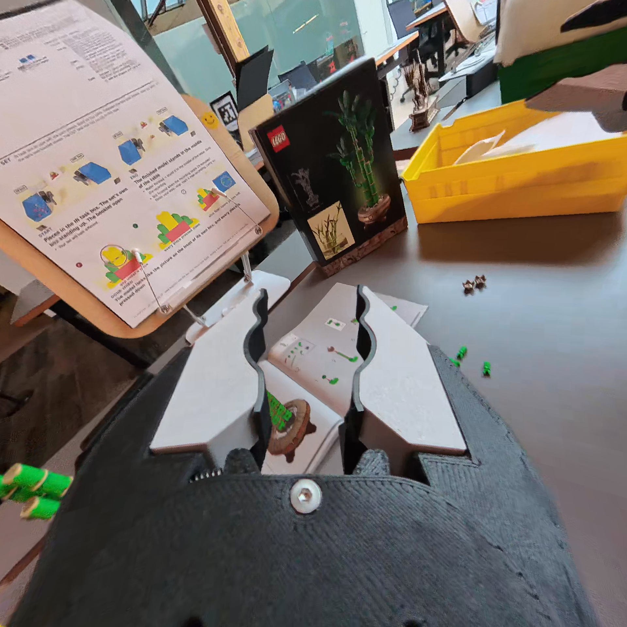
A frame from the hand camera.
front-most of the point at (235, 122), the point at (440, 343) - The point at (440, 343)
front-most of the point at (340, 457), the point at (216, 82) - The point at (340, 457)
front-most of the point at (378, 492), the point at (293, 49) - The point at (378, 492)
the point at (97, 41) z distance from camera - 358 mm
